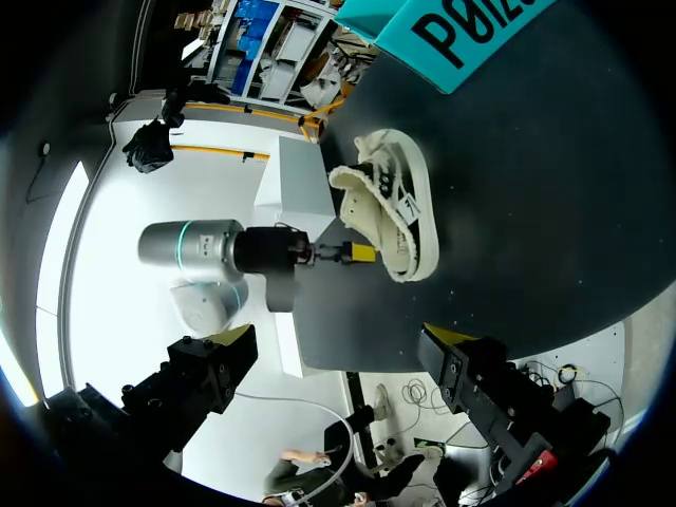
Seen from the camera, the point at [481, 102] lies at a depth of 8.4 in.
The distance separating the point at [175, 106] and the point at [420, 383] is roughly 110.1 in.
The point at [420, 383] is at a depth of 43.0 in.
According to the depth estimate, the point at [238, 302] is 14.6 in from the camera.
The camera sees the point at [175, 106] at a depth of 47.9 in.
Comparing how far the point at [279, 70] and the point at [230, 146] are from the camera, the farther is the point at [230, 146].
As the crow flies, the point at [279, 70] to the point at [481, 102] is 83.6 in.
